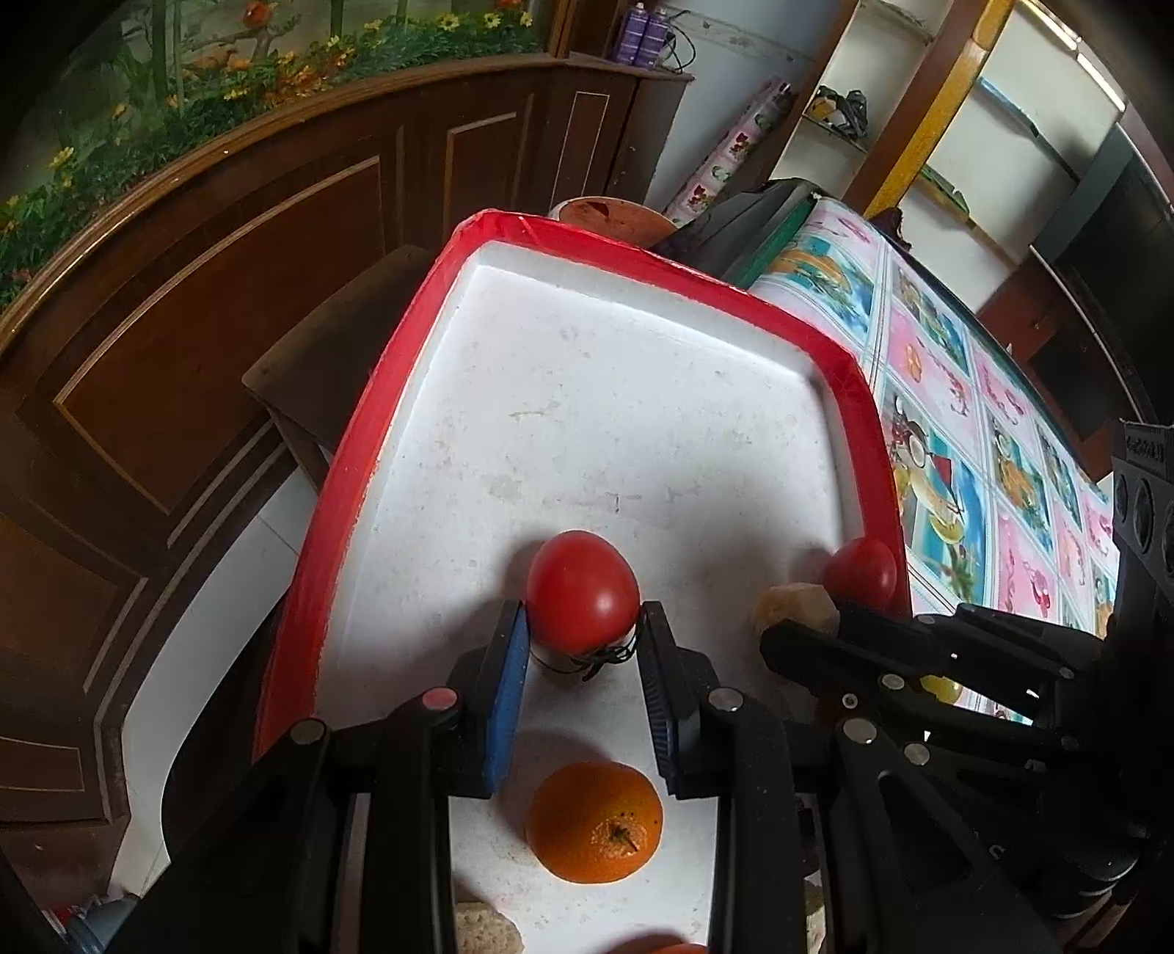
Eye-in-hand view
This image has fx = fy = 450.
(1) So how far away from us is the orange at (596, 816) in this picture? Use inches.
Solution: 3.3
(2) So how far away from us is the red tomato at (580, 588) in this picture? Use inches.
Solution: 4.2
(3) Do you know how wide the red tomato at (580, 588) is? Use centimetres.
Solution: 2.8
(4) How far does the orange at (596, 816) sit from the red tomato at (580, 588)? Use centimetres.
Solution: 5.5
